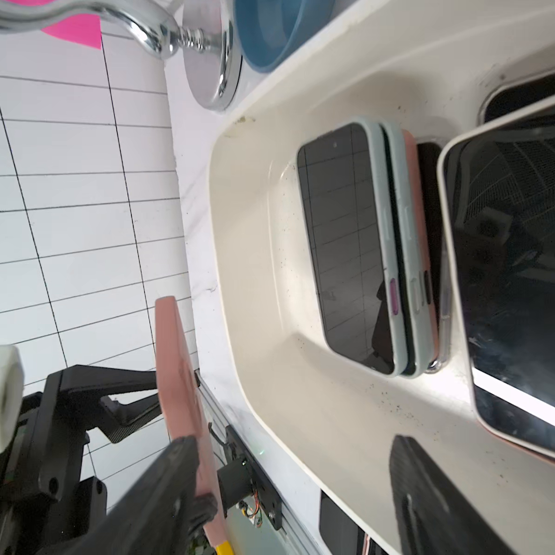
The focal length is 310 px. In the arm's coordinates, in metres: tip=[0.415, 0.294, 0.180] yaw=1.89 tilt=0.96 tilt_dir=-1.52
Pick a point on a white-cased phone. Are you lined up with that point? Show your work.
White-cased phone: pixel (550, 286)
Spot straight below the gripper: (485, 344)
Error right in the image ≈ 0.023 m
Error up in the image ≈ 0.037 m
Image right, in the arm's axes = (cos(yaw), sin(yaw)) = (cos(1.89), sin(1.89)) = (-0.314, 0.949)
Image up, in the arm's axes = (-sin(yaw), cos(yaw)) = (-0.949, -0.314)
Move = error right × image right + error up × image up = 0.023 × (-0.314, 0.949) + 0.037 × (-0.949, -0.314) = (-0.042, 0.010) m
Goal = tip + move = (0.415, 0.294) + (-0.042, 0.010) = (0.373, 0.304) m
Length of the move = √((-0.042)² + 0.010²) = 0.043 m
Lined up (within 0.02 m)? 0.043 ≥ 0.02, so no
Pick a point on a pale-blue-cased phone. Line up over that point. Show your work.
Pale-blue-cased phone: pixel (347, 247)
Spot straight below the gripper: (485, 344)
Error right in the image ≈ -0.085 m
Error up in the image ≈ 0.040 m
Image right, in the arm's axes = (cos(yaw), sin(yaw)) = (cos(1.89), sin(1.89)) = (-0.314, 0.949)
Image up, in the arm's axes = (-sin(yaw), cos(yaw)) = (-0.949, -0.314)
Move = error right × image right + error up × image up = -0.085 × (-0.314, 0.949) + 0.040 × (-0.949, -0.314) = (-0.011, -0.093) m
Goal = tip + move = (0.415, 0.294) + (-0.011, -0.093) = (0.404, 0.201) m
Length of the move = √((-0.011)² + (-0.093)²) = 0.094 m
Lined up to begin with (within 0.02 m)? 0.094 ≥ 0.02, so no
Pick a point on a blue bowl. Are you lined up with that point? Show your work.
Blue bowl: pixel (278, 30)
Spot straight below the gripper: (485, 344)
Error right in the image ≈ -0.224 m
Error up in the image ≈ 0.213 m
Image right, in the arm's axes = (cos(yaw), sin(yaw)) = (cos(1.89), sin(1.89)) = (-0.314, 0.949)
Image up, in the arm's axes = (-sin(yaw), cos(yaw)) = (-0.949, -0.314)
Move = error right × image right + error up × image up = -0.224 × (-0.314, 0.949) + 0.213 × (-0.949, -0.314) = (-0.132, -0.279) m
Goal = tip + move = (0.415, 0.294) + (-0.132, -0.279) = (0.283, 0.015) m
Length of the move = √((-0.132)² + (-0.279)²) = 0.309 m
Lined up (within 0.02 m)? 0.309 ≥ 0.02, so no
